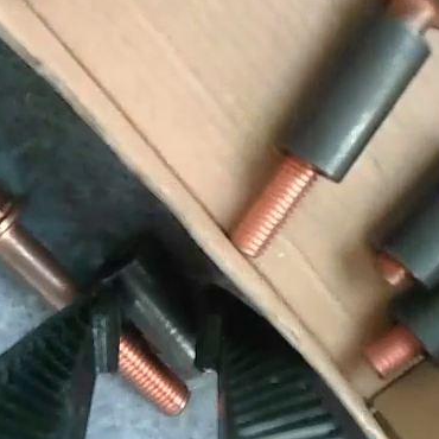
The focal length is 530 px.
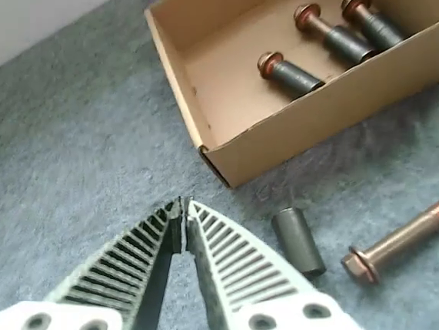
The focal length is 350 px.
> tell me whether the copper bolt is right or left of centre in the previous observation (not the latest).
right
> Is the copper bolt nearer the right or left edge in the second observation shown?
right
